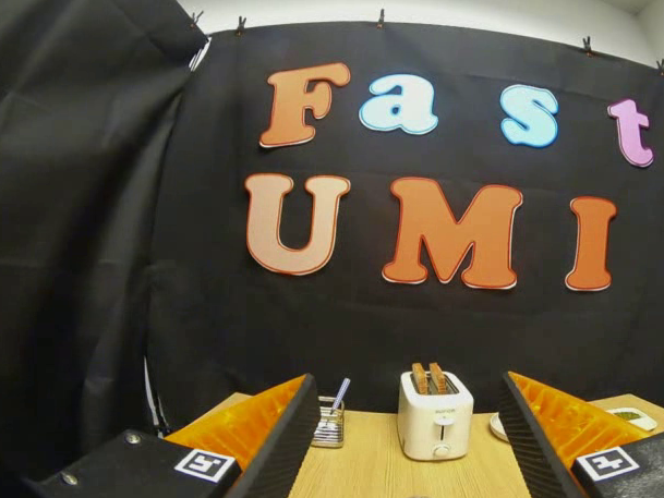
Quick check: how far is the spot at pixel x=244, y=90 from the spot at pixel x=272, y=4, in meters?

About 1.121m apart.

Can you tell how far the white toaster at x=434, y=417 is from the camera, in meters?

Maybe 0.531m.

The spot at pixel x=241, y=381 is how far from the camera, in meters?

Its depth is about 0.933m.

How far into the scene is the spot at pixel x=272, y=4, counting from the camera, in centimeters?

155.8cm from the camera.

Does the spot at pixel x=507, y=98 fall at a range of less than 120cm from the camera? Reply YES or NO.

YES.

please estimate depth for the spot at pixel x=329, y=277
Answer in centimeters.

It's roughly 88.0cm from the lens.

